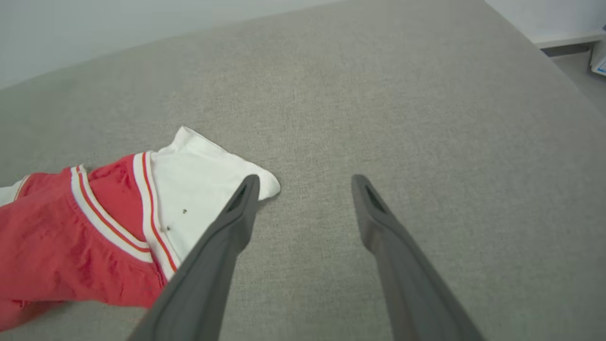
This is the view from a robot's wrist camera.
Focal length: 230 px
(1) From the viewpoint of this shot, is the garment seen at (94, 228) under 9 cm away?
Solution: No
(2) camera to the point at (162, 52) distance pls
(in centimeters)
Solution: Measured from the camera, the point at (162, 52) is 37.6 cm away.
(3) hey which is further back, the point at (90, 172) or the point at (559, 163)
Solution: Measured from the camera, the farther of the point at (90, 172) and the point at (559, 163) is the point at (90, 172).
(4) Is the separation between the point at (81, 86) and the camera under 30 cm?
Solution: No
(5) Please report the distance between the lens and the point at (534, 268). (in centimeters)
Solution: The camera is separated from the point at (534, 268) by 16.4 cm.
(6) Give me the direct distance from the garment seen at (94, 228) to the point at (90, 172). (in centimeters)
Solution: As the crow flies, the garment seen at (94, 228) to the point at (90, 172) is 7.2 cm.
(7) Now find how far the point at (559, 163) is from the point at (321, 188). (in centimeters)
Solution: distance from the point at (321, 188) to the point at (559, 163) is roughly 21.5 cm
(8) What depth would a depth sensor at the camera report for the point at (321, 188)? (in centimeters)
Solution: From the lens, the point at (321, 188) is about 21.3 cm away.
